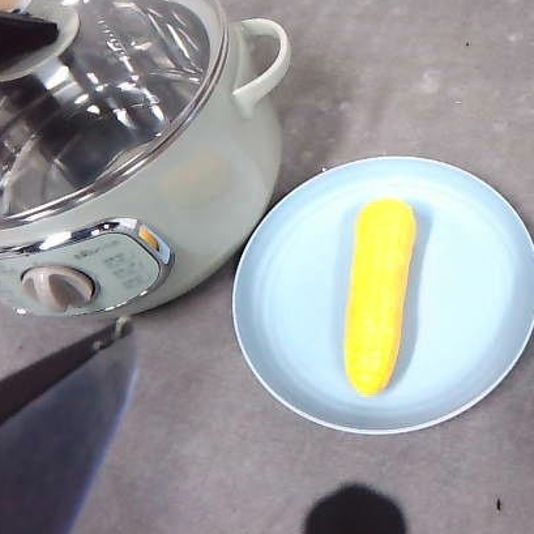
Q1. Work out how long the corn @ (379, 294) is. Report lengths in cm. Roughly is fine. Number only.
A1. 13

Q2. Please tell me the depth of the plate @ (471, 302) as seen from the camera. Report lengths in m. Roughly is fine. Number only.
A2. 0.39

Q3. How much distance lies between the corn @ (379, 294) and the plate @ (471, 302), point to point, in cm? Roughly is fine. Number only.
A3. 7

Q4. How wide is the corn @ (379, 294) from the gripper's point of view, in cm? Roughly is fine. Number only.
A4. 4

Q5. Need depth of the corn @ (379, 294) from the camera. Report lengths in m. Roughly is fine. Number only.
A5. 0.37

